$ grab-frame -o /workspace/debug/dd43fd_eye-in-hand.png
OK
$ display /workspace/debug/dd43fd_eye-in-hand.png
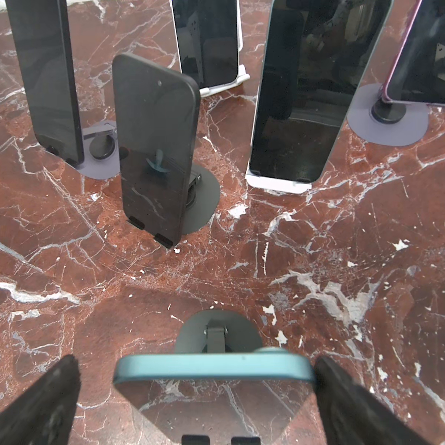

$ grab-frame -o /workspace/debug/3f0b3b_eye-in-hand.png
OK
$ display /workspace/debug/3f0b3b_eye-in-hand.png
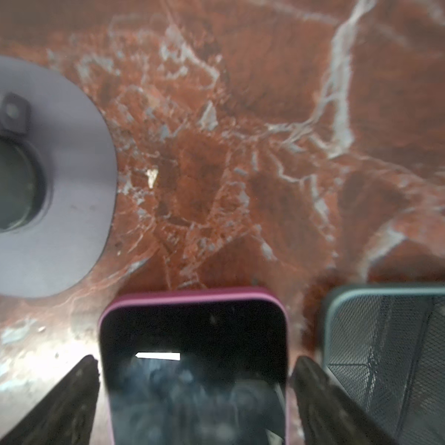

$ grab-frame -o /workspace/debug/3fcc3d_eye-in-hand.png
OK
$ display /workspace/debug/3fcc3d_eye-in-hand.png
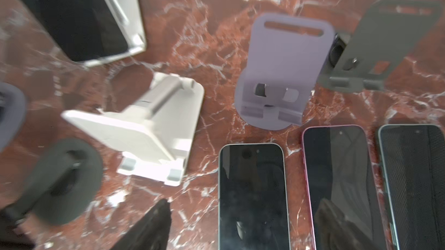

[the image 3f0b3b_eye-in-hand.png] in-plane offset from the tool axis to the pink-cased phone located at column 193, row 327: Right 1 millimeter, then up 13 millimeters.
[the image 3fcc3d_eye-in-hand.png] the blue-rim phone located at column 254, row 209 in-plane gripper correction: Right 15 millimeters, then down 92 millimeters.
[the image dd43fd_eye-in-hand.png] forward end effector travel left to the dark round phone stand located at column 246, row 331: 105 millimeters.
